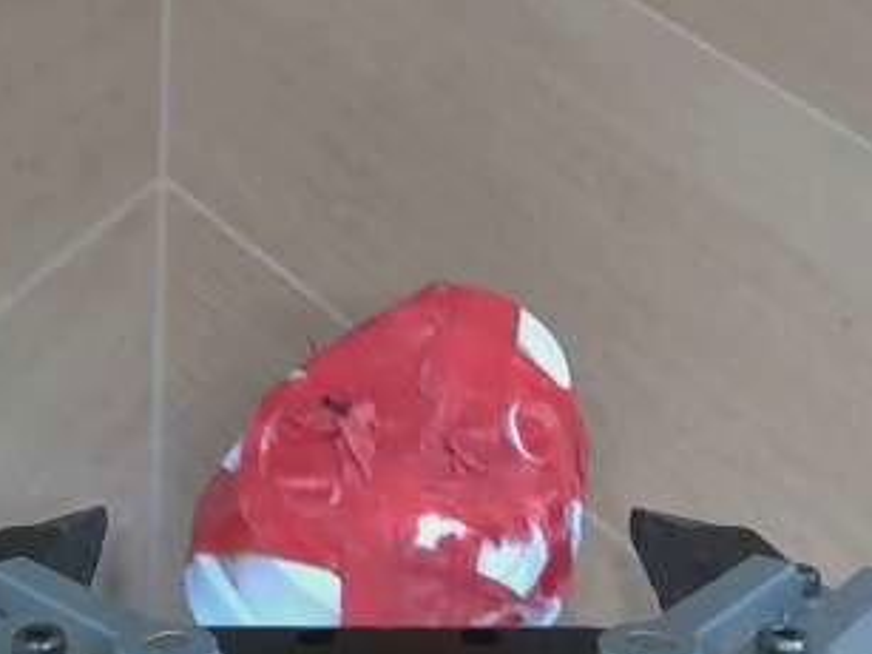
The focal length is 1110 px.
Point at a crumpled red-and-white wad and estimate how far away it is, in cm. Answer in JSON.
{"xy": [404, 453], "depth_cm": 20.3}
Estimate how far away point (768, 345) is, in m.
0.266
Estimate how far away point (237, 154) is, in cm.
28.8
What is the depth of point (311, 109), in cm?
29.8
